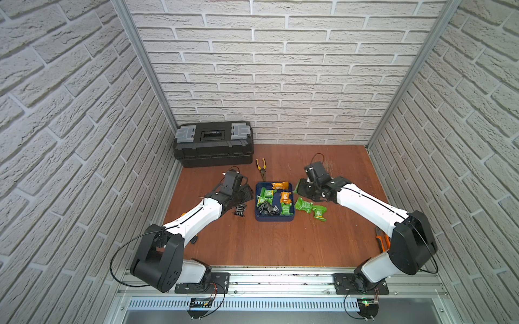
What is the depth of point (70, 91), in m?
0.538
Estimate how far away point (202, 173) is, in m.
1.092
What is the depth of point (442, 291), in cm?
75.5
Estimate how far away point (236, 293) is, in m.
0.735
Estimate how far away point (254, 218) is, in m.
0.917
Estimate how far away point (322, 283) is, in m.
0.772
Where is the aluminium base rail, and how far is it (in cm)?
(273, 295), 76.0 cm
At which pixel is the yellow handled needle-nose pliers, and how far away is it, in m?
(262, 170), 1.103 m
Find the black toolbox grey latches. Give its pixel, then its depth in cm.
(196, 144), 98.8 cm
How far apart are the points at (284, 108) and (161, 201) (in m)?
0.829
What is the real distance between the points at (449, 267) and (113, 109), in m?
1.348
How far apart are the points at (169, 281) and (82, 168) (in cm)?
43.7
